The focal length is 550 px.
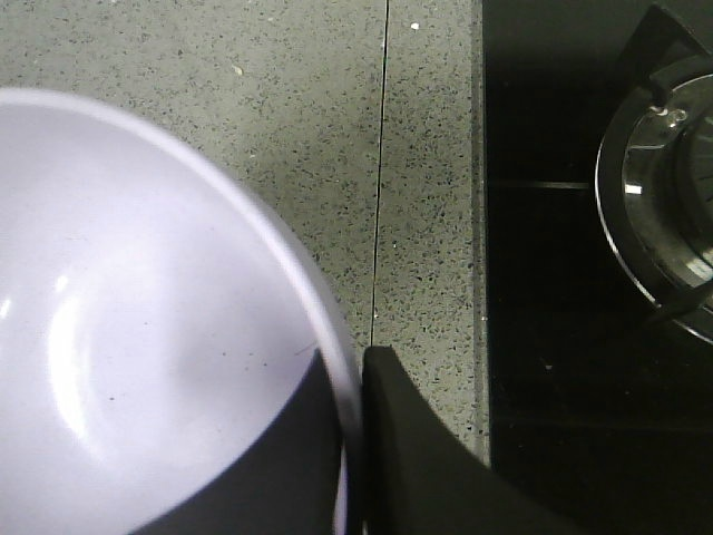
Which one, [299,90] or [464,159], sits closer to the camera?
[464,159]

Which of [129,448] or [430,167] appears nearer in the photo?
[129,448]

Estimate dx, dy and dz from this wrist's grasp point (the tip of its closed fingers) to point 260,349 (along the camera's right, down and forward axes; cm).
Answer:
(-2.3, -0.7, 0.7)

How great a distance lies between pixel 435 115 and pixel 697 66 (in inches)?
5.88

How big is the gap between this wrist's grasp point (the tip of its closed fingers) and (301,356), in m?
0.01

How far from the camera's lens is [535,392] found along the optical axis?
0.27 meters

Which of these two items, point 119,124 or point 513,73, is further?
point 513,73

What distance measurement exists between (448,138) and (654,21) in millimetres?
118

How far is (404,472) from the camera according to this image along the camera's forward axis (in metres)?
0.07

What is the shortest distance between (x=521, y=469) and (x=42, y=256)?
8.50 inches

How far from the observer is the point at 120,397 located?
0.14 metres

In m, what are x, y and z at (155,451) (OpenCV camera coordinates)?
(-0.049, 0.049, 0.134)

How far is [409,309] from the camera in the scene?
0.28m

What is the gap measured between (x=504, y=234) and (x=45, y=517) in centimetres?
23.7

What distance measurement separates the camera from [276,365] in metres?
0.13

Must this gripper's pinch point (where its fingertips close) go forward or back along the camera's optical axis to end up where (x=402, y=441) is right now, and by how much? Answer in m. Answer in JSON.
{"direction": "back", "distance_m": 0.041}

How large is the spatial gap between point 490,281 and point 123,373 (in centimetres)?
19.8

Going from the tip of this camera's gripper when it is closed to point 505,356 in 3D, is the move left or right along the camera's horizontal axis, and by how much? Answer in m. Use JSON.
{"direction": "right", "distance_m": 0.073}

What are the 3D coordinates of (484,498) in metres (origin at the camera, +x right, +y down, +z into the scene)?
(0.015, 0.029, 0.066)

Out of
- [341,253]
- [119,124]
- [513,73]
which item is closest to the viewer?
[119,124]

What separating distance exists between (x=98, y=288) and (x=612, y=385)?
9.24 inches

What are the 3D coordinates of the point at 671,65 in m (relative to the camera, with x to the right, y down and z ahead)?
(0.176, -0.104, 0.314)

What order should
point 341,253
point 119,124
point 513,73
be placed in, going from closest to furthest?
1. point 119,124
2. point 341,253
3. point 513,73

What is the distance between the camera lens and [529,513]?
6.2 centimetres

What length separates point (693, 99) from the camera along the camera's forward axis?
31.0 centimetres

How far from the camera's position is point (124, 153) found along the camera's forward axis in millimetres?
123

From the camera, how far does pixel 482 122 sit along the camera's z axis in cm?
32.4
